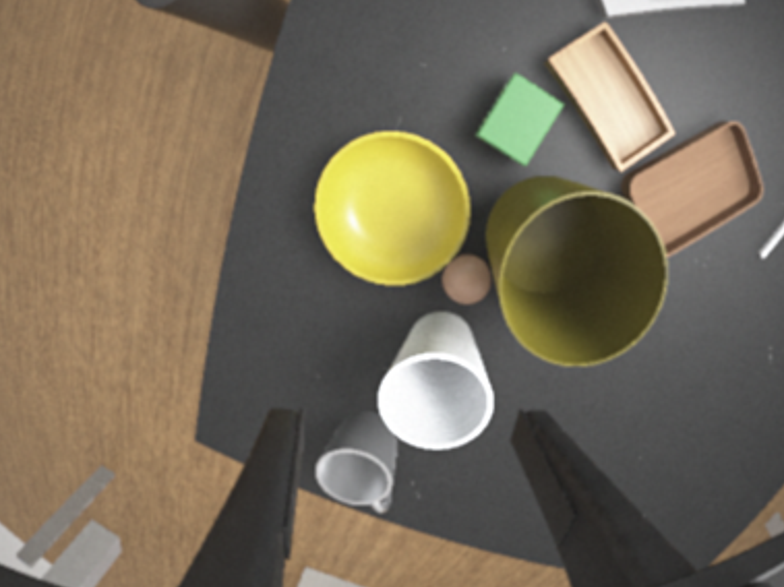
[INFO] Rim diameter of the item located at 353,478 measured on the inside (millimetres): 71
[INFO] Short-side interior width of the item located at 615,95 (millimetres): 58
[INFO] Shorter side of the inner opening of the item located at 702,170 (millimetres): 77
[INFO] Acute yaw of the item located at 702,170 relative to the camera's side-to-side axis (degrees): 31
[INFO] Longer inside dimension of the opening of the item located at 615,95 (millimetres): 104
